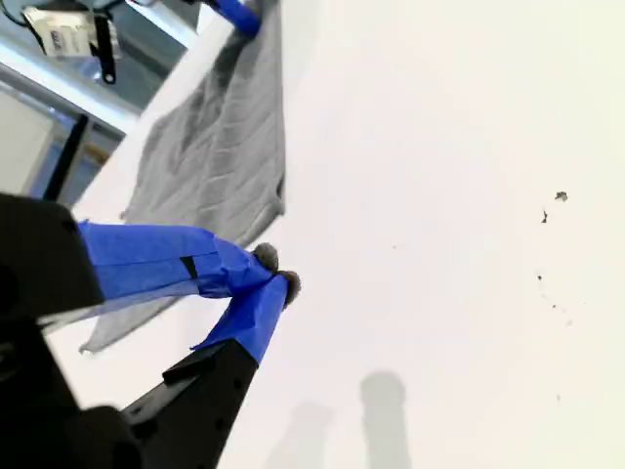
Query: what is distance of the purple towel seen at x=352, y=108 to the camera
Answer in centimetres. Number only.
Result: no purple towel in view
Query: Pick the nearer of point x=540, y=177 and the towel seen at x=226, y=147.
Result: point x=540, y=177
